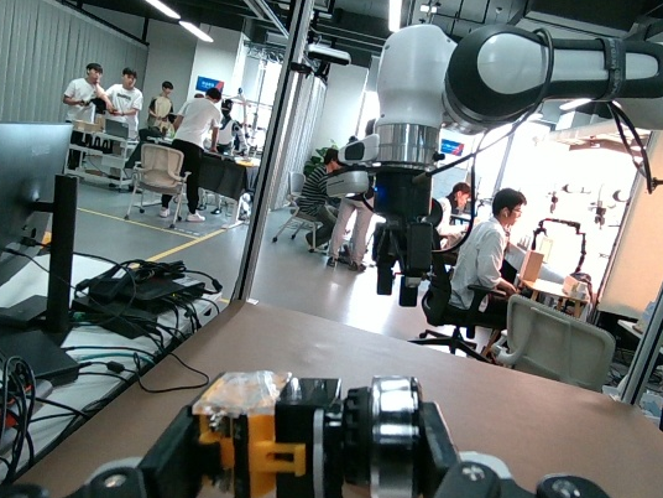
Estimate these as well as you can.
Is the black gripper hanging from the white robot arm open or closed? The black gripper appears to be open, with a gap between its fingers.
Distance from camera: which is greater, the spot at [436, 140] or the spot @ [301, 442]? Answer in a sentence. In this photo, of the spot at [436, 140] and the spot @ [301, 442], the more distant one is the spot at [436, 140].
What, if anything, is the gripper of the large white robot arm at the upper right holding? Nothing visible
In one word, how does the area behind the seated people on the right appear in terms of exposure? Overexposed
